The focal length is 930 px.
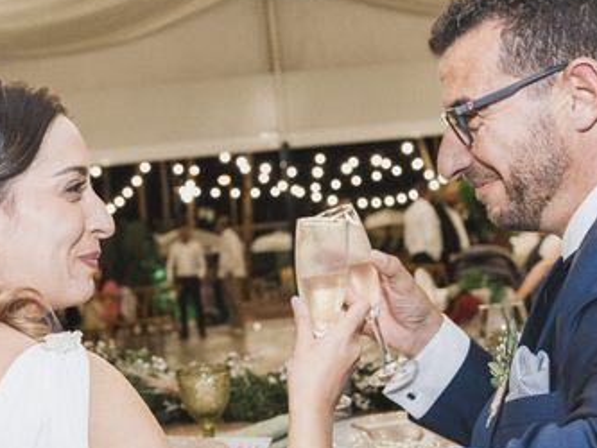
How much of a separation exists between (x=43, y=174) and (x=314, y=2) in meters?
11.8

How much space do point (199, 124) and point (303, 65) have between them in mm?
1699

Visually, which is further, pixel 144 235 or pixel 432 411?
pixel 144 235

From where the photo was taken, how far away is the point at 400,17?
509 inches

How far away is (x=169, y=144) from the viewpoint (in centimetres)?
1266

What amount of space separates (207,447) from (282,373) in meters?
0.93

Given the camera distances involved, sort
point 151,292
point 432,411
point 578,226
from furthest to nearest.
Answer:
point 151,292 → point 432,411 → point 578,226

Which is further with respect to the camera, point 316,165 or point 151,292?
point 316,165

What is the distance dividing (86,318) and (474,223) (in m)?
5.39

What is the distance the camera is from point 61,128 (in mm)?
1596

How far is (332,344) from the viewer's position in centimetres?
136

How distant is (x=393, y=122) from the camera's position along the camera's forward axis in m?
12.8

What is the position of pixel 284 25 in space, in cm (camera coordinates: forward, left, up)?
(1286, 20, 267)

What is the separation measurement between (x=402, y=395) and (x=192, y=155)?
1105 centimetres

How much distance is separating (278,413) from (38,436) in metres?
1.60

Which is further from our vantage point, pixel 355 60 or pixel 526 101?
pixel 355 60

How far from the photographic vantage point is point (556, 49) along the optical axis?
1.45m

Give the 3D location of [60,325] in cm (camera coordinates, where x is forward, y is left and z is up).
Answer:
(165, 43, -18)

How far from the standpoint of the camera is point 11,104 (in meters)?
1.55

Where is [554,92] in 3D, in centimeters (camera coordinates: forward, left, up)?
(145, -39, 20)

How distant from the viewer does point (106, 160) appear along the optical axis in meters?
12.5

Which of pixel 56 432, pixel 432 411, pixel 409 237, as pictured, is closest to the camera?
pixel 56 432

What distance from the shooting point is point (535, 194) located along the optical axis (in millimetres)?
1482
